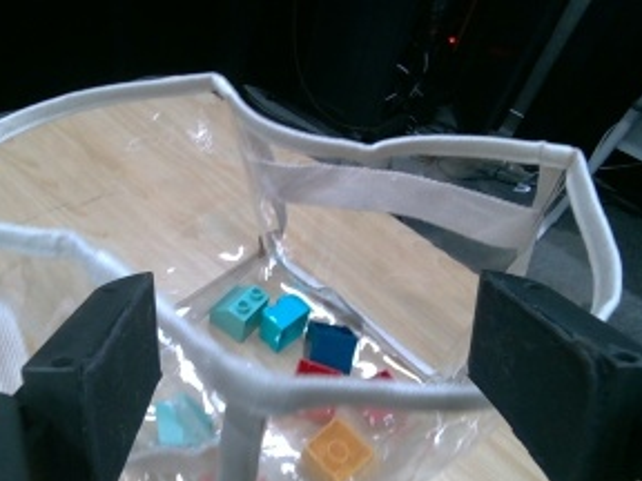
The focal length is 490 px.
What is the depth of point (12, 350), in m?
0.199
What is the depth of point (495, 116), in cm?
152.1
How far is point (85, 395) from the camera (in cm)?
6.5
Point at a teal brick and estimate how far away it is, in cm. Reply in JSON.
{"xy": [239, 312], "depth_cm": 34.6}
